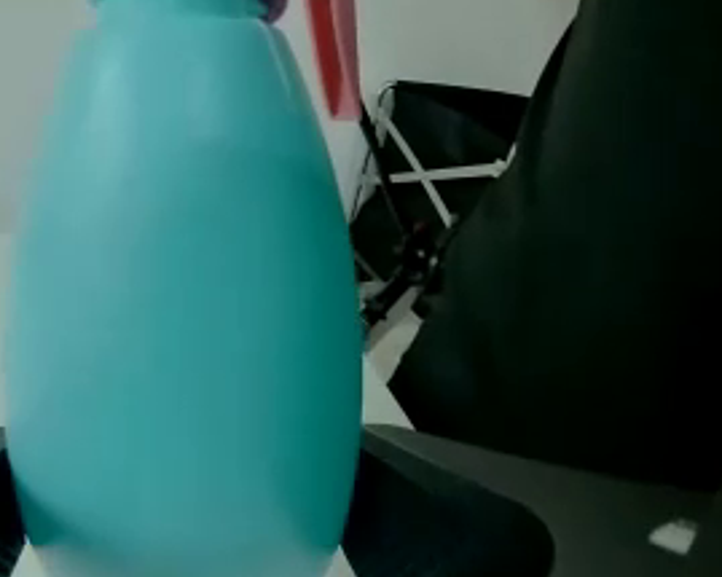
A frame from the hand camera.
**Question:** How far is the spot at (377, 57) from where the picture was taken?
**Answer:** The spot at (377, 57) sits about 110.5 cm away.

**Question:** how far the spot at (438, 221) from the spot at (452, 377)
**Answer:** Around 83.2 cm, point to point.

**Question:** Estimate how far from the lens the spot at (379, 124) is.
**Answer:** It's 117.3 cm away.

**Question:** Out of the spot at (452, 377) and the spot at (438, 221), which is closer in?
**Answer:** Should be the spot at (452, 377).

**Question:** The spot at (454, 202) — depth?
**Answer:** That's 105.6 cm.

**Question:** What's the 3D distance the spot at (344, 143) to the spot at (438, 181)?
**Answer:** That's roughly 32.6 cm.

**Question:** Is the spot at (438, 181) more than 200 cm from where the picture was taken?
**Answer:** No.

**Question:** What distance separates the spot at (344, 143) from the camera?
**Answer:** Looks like 122.9 cm.

